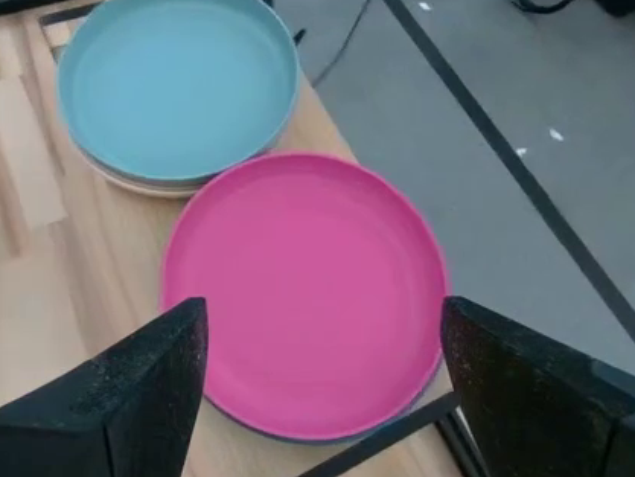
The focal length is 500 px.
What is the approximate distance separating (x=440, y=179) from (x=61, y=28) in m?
1.33

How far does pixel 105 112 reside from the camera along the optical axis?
1.242ft

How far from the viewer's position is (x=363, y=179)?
37.7 cm

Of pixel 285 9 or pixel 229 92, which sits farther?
pixel 285 9

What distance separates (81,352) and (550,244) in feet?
5.16

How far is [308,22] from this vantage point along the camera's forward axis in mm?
1903

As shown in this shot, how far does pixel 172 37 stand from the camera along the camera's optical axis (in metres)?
0.40

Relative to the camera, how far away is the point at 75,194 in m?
0.52

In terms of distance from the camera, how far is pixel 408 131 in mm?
1759

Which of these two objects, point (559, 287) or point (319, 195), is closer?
point (319, 195)

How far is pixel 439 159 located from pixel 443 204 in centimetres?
18.2

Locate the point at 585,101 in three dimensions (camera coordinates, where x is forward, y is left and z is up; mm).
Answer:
(1980, -1051, 540)

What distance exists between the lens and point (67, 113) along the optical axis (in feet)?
1.18

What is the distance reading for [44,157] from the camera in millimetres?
531

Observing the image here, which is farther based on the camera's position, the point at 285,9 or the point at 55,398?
the point at 285,9

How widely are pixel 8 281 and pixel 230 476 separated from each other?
0.949 feet

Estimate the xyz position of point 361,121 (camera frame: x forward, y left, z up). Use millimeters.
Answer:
(1741, -153, 414)

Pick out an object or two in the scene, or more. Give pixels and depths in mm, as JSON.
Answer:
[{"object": "pink plate", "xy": [303, 291], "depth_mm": 357}, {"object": "light teal plate", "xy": [175, 76], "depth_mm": 397}]
